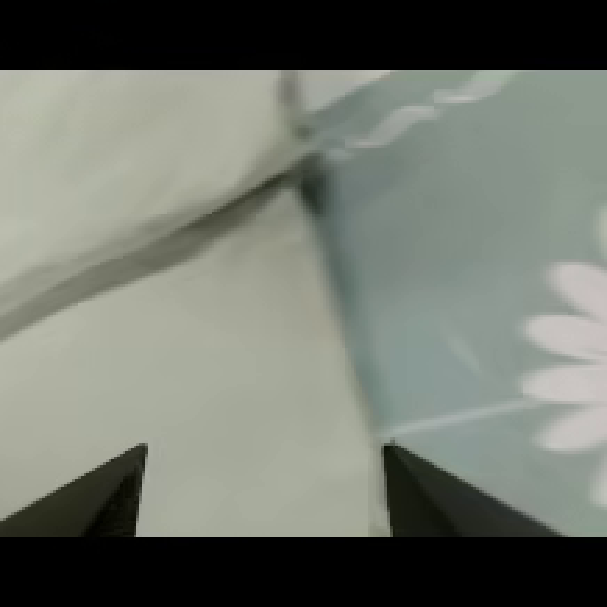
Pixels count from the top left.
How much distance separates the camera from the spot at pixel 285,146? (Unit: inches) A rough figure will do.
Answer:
11 in
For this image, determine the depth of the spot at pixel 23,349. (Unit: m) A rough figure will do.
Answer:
0.37 m
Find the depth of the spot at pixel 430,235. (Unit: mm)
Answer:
252 mm
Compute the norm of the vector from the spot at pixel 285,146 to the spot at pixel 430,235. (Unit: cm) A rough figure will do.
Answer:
7 cm
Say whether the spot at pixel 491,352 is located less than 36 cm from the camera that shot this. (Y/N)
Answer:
Y
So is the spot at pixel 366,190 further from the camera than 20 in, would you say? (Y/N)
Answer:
N
